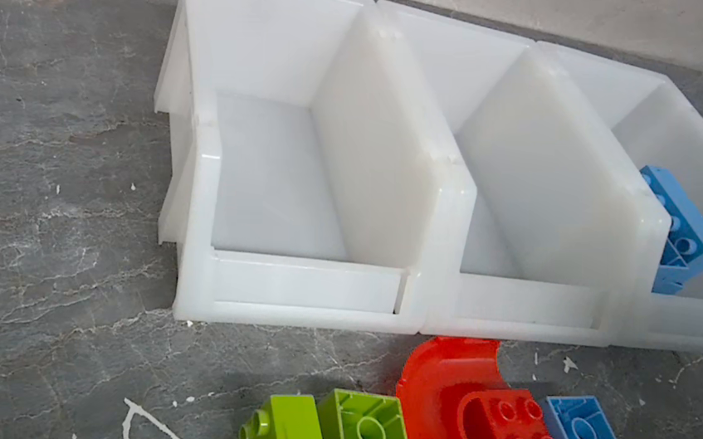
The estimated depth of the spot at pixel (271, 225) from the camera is twelve inches.
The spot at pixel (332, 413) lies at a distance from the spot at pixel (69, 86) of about nine inches.
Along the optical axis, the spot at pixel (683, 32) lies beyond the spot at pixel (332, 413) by twenty-one inches.
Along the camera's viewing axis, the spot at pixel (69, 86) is twelve inches out.
